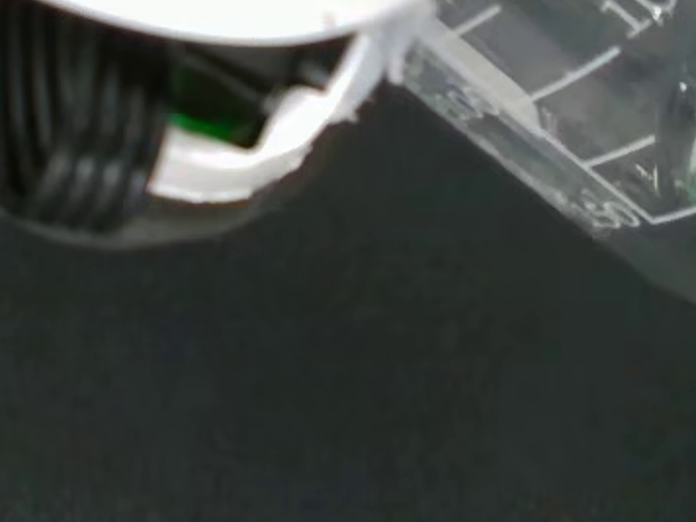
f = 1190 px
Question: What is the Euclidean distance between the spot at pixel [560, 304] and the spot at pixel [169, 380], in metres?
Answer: about 0.093 m

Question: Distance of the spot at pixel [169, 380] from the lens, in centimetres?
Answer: about 24.9 cm

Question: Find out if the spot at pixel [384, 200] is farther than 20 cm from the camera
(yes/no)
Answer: yes

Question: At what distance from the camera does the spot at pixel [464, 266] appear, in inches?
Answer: about 10.7 in

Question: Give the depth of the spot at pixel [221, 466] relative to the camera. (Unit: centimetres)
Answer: about 25.3 cm

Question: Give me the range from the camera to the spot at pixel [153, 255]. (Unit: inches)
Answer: about 9.7 in

